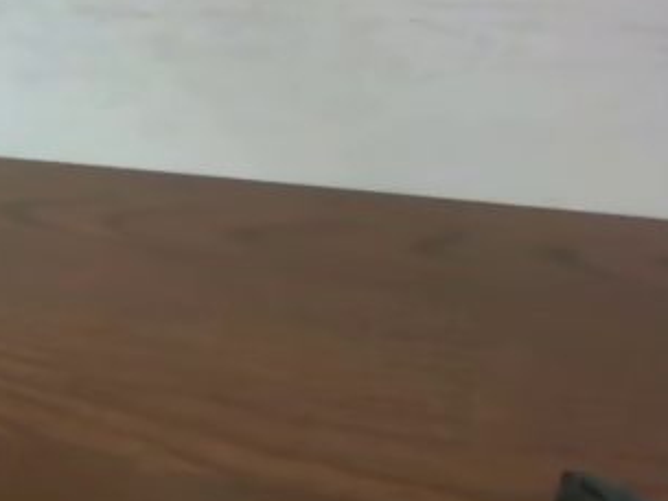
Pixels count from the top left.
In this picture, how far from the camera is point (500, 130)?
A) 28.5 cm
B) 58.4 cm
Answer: B) 58.4 cm
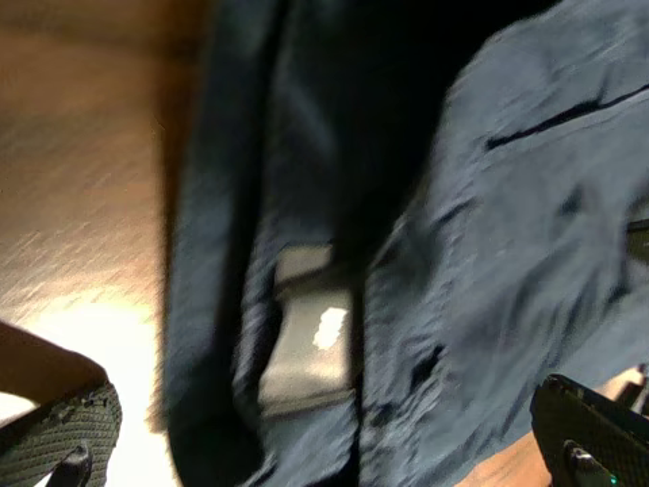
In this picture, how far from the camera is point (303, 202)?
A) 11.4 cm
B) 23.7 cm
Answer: A) 11.4 cm
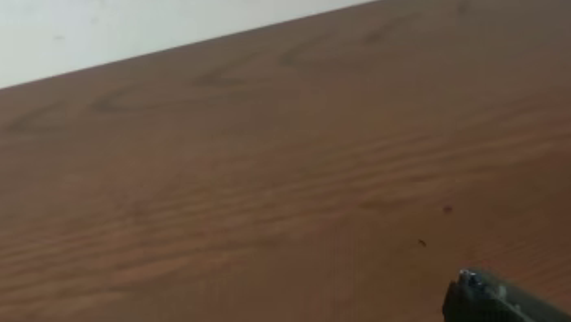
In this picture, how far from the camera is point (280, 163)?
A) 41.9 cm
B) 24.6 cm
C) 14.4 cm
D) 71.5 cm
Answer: A) 41.9 cm
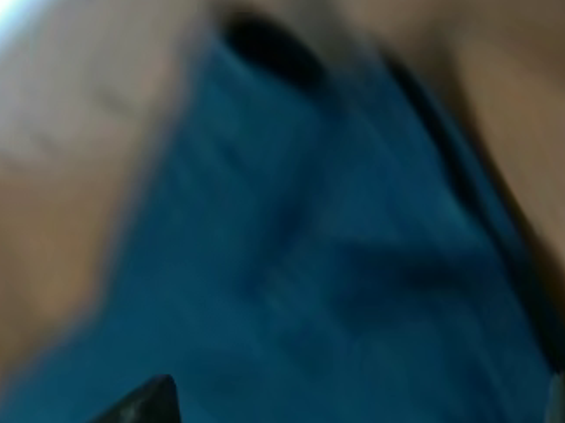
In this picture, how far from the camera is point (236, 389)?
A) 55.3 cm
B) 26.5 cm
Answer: B) 26.5 cm
